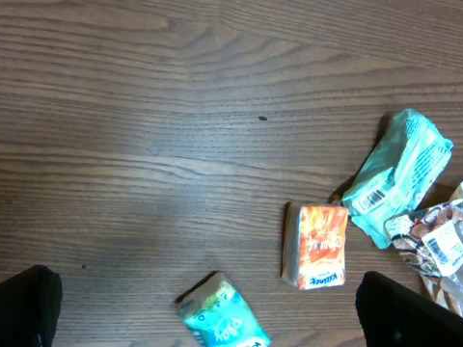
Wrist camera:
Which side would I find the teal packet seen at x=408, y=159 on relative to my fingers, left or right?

right

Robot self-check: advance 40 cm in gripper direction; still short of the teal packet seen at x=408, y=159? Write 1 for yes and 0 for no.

0

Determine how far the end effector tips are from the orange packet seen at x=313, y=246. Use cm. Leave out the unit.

20.9

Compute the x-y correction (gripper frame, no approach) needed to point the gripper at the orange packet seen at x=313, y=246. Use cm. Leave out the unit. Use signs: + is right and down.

[9.6, 10.7]

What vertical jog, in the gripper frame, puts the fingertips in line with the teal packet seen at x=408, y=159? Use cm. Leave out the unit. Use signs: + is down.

4.4

